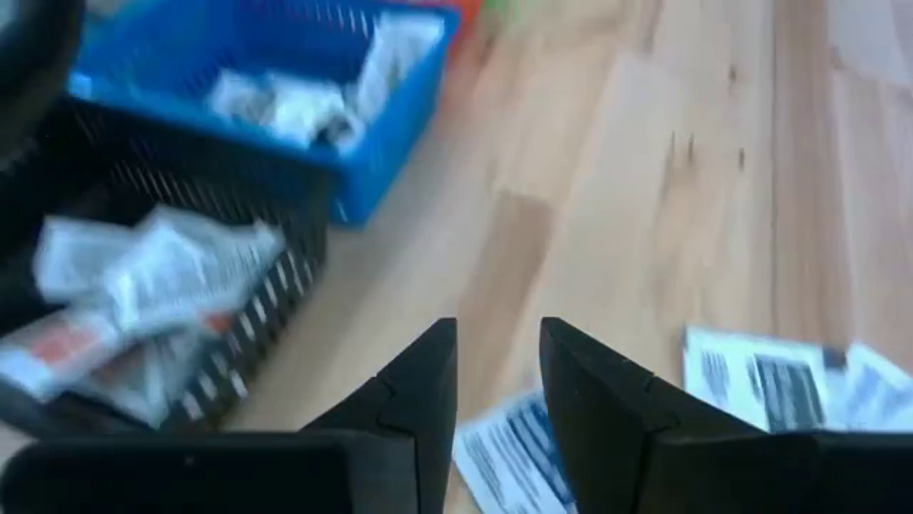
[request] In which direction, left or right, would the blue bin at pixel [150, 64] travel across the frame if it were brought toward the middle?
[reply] right
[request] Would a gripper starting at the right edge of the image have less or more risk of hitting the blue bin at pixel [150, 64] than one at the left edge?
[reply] less
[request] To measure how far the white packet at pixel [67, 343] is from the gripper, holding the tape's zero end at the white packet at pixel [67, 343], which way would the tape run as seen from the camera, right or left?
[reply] right
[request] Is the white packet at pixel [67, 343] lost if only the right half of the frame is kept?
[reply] yes
